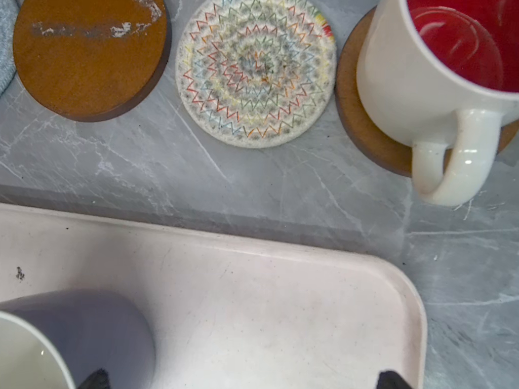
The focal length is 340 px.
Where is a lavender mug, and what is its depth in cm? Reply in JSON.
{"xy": [100, 326], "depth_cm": 16.3}
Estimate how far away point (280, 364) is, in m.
0.20
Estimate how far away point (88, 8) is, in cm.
23.1
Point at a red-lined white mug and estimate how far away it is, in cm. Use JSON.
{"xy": [511, 5], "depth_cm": 17.2}
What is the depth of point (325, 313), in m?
0.20
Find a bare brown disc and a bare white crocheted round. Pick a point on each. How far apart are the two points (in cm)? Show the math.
Bare brown disc: pixel (89, 37), depth: about 22.9 cm
Bare white crocheted round: pixel (255, 60), depth: about 22.0 cm
Gap in the image plane: about 11.2 cm
Depth gap = 22.9 - 22.0 = 0.9 cm
Distance = sqrt(gap in the image plane^2 + depth gap^2) = sqrt(11.2^2 + 0.9^2) = 11.2 cm
